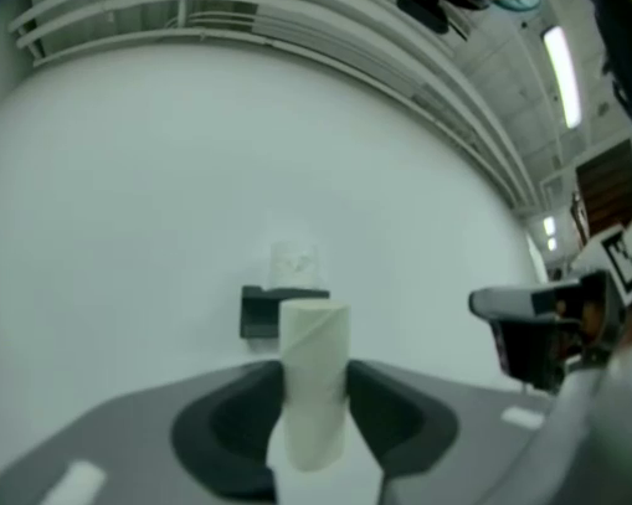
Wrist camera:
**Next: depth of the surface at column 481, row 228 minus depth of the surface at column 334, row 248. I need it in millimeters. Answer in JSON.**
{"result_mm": 600}

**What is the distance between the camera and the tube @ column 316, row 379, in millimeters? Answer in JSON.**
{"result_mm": 81}

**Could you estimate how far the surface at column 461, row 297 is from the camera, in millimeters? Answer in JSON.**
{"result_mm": 724}

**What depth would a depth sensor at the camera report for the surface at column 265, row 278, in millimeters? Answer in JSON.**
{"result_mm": 416}

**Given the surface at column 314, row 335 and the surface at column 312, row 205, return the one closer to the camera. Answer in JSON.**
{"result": "surface at column 314, row 335"}

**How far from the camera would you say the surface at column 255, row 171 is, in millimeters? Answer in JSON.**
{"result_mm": 506}

